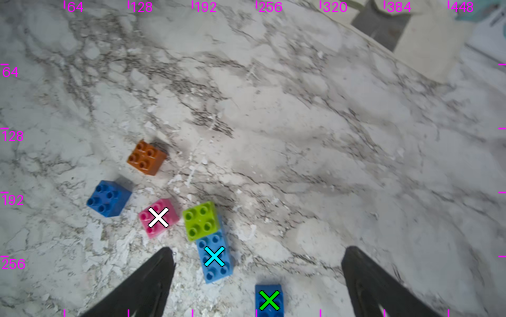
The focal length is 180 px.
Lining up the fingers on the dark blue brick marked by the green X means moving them 2 centimetres to the right and 13 centimetres down.
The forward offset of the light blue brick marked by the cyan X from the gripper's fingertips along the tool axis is 7 centimetres.
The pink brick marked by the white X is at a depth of 21 centimetres.
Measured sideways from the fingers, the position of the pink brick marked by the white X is 11 centimetres to the left.
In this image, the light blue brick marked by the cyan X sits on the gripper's left.
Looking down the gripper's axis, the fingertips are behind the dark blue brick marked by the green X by 5 centimetres.
